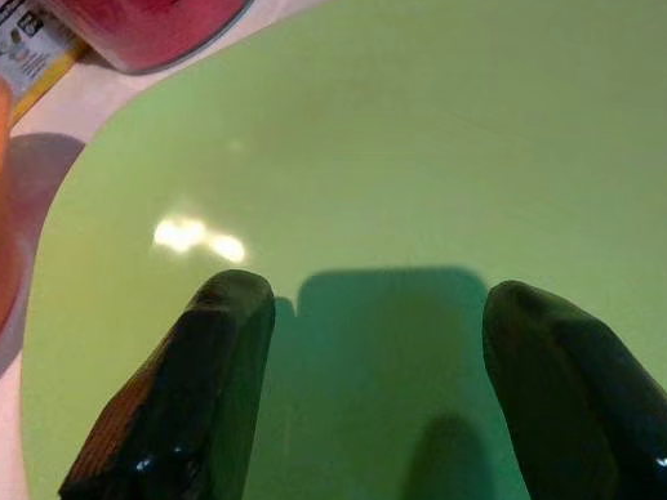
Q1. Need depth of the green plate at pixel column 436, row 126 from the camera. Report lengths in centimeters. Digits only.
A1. 15

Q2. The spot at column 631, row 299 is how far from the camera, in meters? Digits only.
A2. 0.10

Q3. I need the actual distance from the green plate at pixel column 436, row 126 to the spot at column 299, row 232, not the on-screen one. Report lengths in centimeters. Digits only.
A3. 5

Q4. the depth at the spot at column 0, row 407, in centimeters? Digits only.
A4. 19

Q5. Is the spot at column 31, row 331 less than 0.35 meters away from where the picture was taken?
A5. Yes.

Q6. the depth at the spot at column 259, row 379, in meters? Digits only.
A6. 0.09

